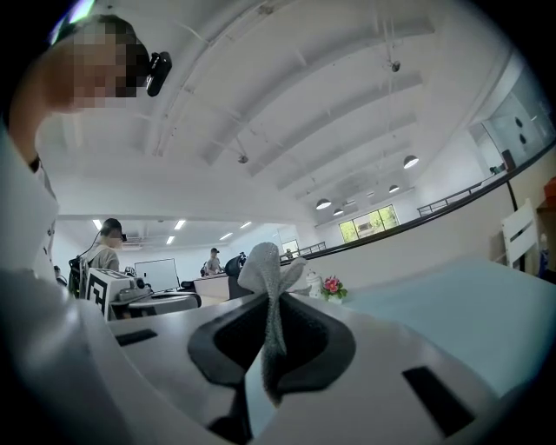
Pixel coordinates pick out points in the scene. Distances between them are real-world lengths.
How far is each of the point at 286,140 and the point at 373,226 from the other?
15.092 feet

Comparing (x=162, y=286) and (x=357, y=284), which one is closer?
(x=357, y=284)

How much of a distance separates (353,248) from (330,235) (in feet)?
16.777

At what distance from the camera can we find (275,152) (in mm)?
3272

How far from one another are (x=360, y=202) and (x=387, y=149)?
2400 mm

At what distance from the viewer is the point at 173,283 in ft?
9.165

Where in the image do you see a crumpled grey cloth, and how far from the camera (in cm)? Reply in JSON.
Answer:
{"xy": [262, 272], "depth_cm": 10.3}

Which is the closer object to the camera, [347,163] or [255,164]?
[255,164]

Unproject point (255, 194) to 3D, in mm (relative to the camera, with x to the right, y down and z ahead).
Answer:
(-717, -981, 3969)

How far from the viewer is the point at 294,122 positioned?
99.78 inches

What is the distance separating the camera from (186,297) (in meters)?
0.148

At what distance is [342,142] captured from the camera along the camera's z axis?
11.003 ft

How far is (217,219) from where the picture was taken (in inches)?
109.95

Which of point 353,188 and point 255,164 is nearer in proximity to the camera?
point 255,164

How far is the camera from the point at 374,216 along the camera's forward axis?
4.679 meters

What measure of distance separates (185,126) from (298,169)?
349.8 centimetres

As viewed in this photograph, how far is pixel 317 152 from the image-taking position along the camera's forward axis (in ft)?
11.977

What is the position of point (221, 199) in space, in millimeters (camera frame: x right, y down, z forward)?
(-1389, -643, 3013)
